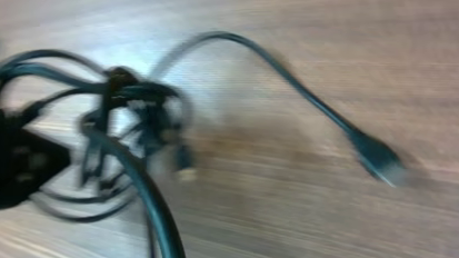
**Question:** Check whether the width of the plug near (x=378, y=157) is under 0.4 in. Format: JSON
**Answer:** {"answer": false}

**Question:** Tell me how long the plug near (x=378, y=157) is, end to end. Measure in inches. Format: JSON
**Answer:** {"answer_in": 1.9}

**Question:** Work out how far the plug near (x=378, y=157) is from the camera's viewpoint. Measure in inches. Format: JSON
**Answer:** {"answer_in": 10.4}

